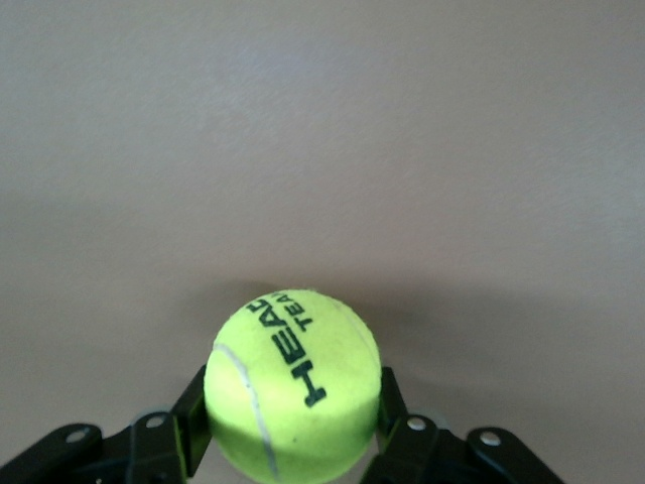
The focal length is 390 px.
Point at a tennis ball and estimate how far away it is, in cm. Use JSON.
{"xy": [292, 378], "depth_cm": 12.0}
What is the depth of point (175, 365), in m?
0.173
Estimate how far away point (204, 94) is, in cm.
16.2
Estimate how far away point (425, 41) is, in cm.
16.1
